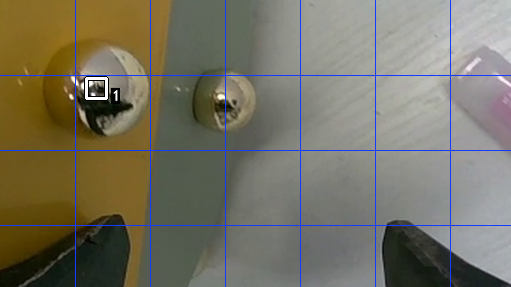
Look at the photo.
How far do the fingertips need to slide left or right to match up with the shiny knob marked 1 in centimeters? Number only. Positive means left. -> 3.3
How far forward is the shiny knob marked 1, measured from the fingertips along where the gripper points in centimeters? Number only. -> 1.0
